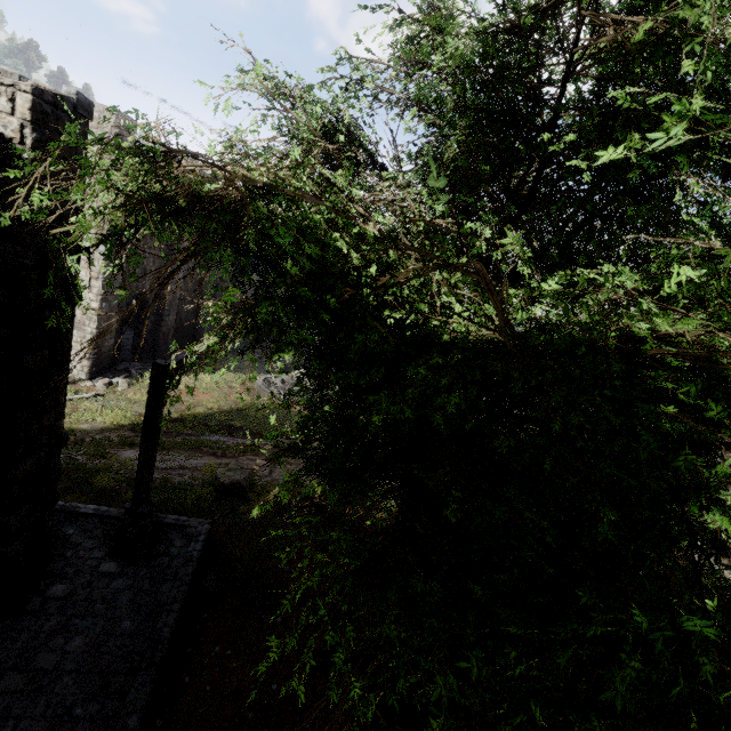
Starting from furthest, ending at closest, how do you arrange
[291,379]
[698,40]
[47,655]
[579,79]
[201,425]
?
1. [291,379]
2. [201,425]
3. [47,655]
4. [579,79]
5. [698,40]

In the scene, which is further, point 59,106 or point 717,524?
point 59,106

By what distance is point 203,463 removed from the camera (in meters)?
14.0

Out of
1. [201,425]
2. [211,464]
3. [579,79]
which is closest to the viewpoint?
[579,79]

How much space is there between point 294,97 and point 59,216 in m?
4.18

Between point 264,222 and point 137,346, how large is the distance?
75.2 feet

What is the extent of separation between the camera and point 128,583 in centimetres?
808

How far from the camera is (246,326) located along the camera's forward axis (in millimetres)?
5301

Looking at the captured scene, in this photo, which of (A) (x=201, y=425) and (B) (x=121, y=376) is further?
(B) (x=121, y=376)

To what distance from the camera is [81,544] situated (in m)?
8.66

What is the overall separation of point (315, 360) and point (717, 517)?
2.30m

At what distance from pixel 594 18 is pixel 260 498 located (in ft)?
44.9

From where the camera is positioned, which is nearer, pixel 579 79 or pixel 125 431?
pixel 579 79

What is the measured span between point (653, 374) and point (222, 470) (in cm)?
1412

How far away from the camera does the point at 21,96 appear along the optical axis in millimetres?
4836

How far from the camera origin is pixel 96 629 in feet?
23.1

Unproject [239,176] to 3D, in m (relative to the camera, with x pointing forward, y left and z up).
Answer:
(0.62, 0.22, 0.32)

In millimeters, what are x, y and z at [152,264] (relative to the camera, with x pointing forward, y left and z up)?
(20734, 12084, 5734)

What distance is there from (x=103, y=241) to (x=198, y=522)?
8.99 metres

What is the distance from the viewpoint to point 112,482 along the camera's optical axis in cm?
1177

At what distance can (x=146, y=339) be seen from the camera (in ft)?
72.8

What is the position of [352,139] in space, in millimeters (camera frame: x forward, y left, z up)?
(5742, 206, 3544)

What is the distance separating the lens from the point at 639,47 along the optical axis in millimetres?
2604
